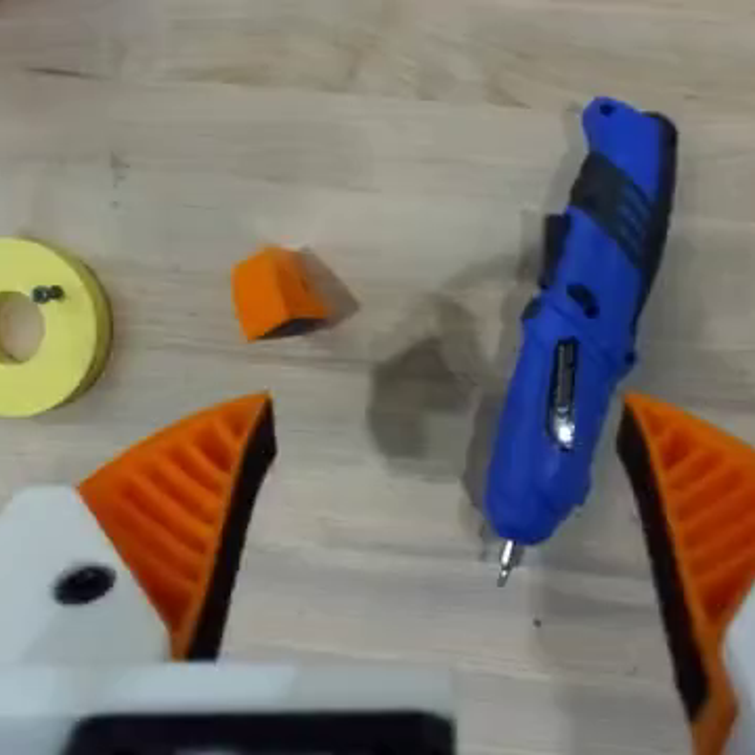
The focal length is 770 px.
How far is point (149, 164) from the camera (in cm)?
39.0
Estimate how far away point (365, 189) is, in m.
0.384
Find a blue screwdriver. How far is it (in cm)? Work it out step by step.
Position in the image: (571, 334)
Endpoints: (523, 548), (637, 110)
Apparent size = sqrt((637 - 523)**2 + (548 - 110)**2) = 453 px
Physical size ~ 20.4 cm
Depth = focal length * physical size / apparent size = 770 * 20.4 / 453 = 34.7 cm
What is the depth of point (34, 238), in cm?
39.6
